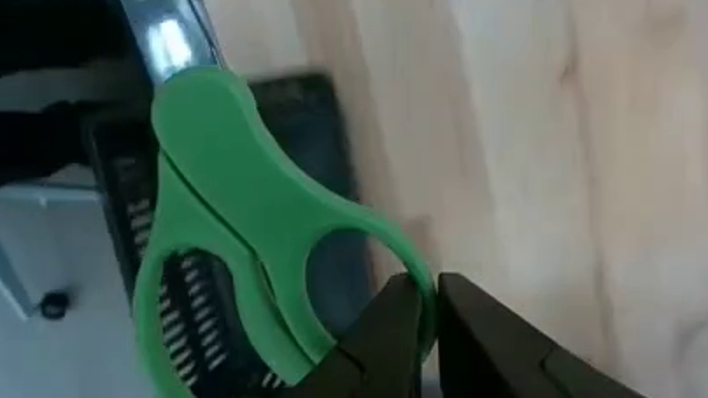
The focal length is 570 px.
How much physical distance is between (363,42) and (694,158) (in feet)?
0.496

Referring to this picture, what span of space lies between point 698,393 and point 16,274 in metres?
1.344

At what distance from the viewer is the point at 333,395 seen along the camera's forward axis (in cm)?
6.3

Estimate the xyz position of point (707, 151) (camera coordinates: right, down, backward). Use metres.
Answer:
(0.147, -0.020, -0.228)

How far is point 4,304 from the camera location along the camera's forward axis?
50.64 inches

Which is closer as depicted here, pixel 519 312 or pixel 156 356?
pixel 156 356

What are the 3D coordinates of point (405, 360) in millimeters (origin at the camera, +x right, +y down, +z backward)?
(7, 20, -72)

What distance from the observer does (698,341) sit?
0.799ft

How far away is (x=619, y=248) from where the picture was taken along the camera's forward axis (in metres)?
0.247

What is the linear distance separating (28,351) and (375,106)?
4.347 feet

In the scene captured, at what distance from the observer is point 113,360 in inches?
49.01

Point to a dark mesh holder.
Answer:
(293,118)

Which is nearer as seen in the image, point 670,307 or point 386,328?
point 386,328

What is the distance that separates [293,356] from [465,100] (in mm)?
175

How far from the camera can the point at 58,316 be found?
1239 millimetres

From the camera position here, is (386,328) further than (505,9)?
No

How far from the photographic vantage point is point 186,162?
10.0 cm

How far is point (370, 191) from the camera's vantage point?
0.275 metres
